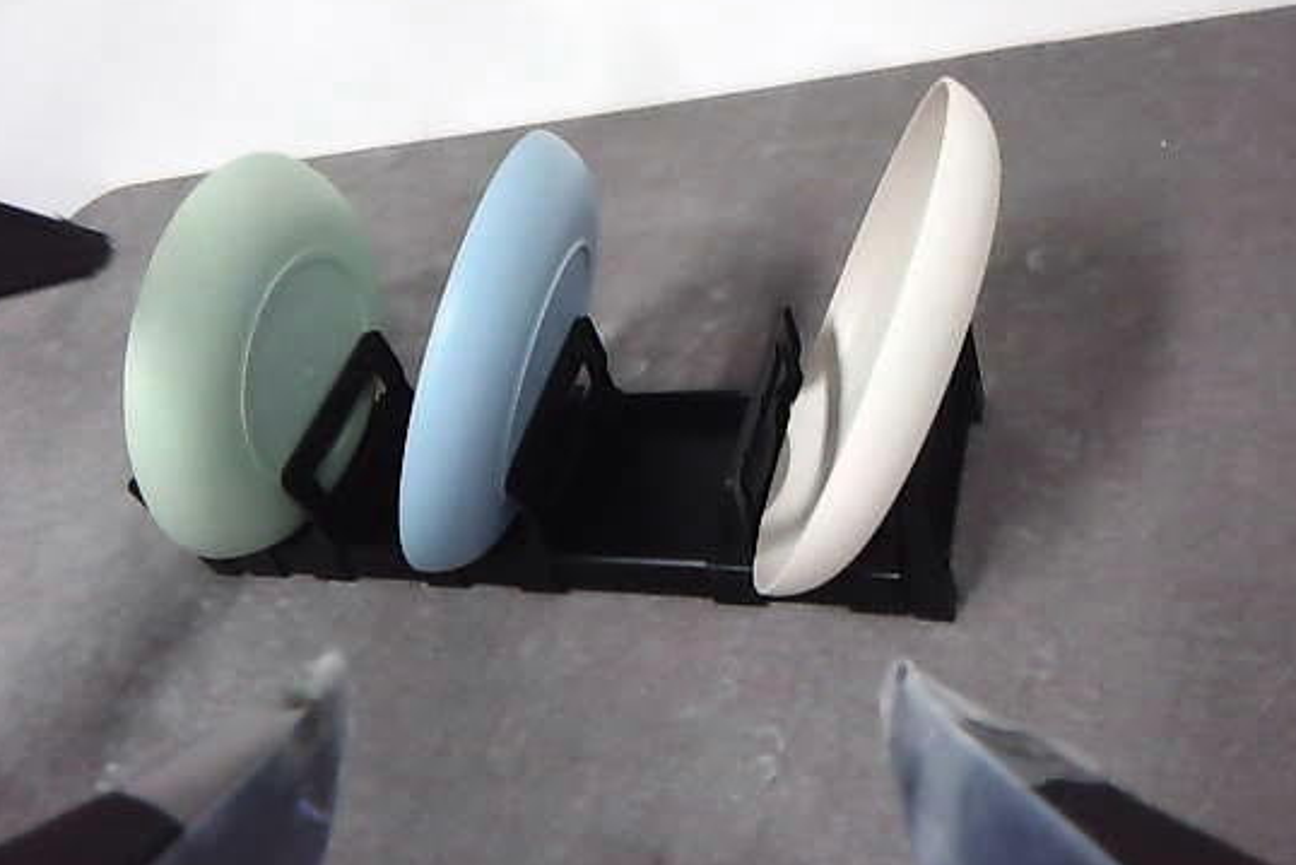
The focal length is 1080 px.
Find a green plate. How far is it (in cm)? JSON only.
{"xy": [256, 299], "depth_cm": 48.9}
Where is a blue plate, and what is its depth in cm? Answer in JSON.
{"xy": [519, 283], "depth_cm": 39.9}
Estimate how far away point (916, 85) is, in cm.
67.8
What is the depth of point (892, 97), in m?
0.679
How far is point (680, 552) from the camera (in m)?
0.501
